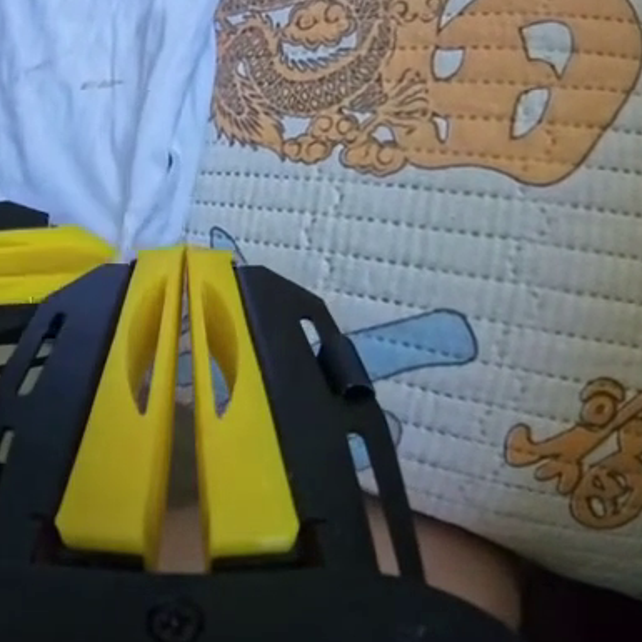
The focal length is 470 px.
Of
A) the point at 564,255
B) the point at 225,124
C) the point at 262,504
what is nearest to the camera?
the point at 262,504

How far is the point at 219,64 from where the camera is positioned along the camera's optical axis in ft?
0.616

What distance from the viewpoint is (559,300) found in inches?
5.96

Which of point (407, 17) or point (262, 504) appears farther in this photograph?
point (407, 17)

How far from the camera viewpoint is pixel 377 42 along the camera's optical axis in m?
0.163

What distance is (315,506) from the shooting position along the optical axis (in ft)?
0.224

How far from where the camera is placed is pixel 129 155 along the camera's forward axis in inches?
7.44

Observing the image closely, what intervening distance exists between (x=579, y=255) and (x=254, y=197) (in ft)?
0.403

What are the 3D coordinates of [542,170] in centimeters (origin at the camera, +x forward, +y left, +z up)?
(14.9, -7.7, 4.7)

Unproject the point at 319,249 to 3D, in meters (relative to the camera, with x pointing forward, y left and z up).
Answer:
(0.177, 0.000, 0.027)

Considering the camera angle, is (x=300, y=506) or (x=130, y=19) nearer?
(x=300, y=506)

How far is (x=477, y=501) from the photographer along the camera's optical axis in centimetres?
16.8

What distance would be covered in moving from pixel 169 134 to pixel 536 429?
0.185 metres

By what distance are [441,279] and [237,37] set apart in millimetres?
136

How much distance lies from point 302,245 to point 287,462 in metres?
0.118

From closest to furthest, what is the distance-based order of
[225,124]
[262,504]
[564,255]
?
[262,504] → [564,255] → [225,124]

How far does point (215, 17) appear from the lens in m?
0.185

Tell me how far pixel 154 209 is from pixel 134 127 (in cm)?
3.9

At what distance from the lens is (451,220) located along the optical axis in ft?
0.527

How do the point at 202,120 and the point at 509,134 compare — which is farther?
the point at 202,120

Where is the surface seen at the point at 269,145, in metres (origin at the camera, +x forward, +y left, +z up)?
(0.182, 0.019, 0.071)

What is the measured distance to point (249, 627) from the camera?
0.049 meters

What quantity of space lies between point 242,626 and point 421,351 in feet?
0.420
